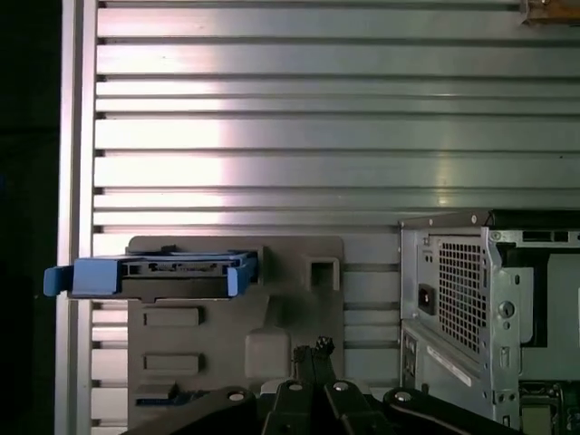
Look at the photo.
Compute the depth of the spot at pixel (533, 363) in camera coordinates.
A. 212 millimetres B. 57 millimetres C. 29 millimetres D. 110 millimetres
A.

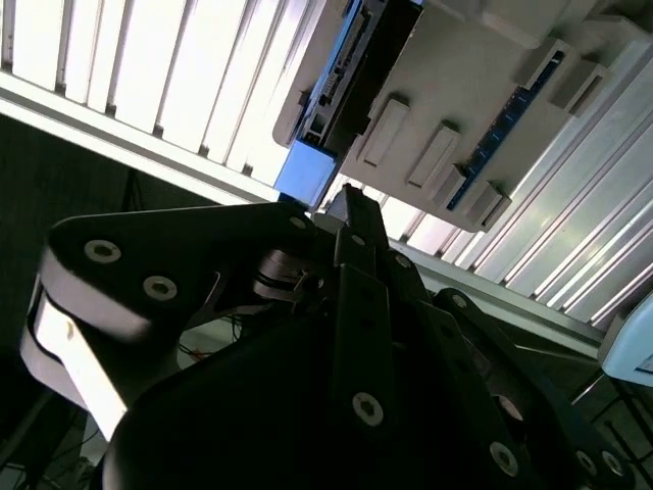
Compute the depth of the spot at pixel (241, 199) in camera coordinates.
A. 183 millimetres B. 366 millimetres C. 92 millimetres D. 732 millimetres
B.

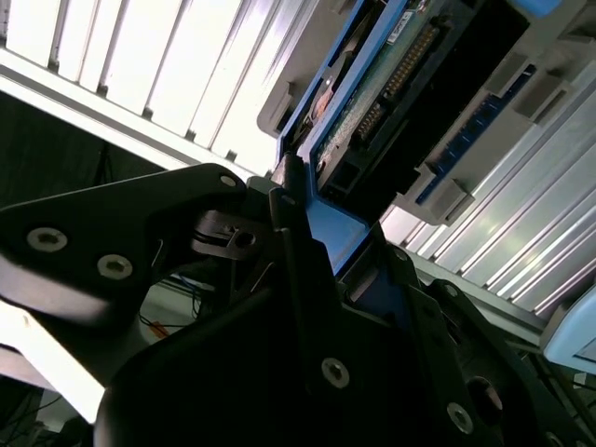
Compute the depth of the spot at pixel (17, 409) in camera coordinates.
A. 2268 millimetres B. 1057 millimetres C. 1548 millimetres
C.

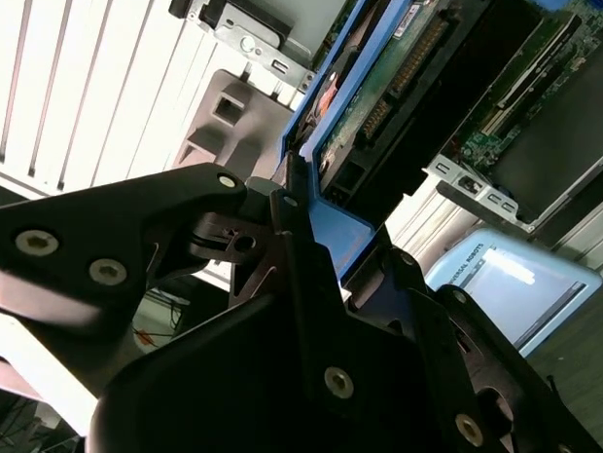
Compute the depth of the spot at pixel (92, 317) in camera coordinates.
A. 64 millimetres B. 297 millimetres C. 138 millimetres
A.

